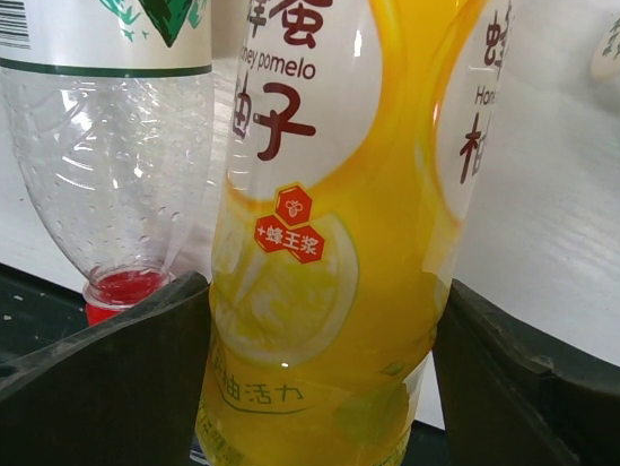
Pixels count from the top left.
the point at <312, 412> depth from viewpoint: 10.9 cm.
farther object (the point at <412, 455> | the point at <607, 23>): The point at <412, 455>.
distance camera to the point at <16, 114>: 13.9 cm.
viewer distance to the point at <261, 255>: 10.0 cm.
